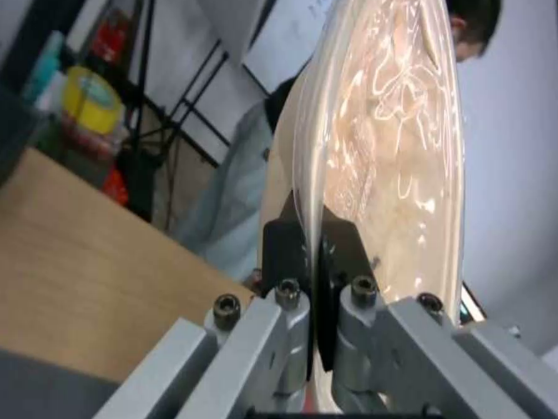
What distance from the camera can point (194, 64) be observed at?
259.8cm

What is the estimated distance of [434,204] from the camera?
0.180 m

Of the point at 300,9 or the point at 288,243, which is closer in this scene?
the point at 288,243

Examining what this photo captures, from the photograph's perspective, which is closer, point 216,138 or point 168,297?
point 168,297

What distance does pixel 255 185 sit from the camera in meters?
1.124

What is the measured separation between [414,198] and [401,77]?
5.3cm

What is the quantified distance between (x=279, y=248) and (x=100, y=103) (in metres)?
0.729

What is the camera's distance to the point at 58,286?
16.07 inches

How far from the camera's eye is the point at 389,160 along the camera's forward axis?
6.98 inches

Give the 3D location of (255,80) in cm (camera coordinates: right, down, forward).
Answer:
(-19.3, -80.6, 254.9)

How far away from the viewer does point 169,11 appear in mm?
2376

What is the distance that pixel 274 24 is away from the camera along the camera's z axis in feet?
7.834

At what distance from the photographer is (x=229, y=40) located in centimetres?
153.2

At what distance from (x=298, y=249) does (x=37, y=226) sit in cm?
47.2

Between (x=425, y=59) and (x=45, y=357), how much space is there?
450 millimetres

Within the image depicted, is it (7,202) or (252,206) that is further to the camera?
(252,206)

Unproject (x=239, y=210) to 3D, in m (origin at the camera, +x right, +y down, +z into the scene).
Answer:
(-0.151, 0.002, 1.153)
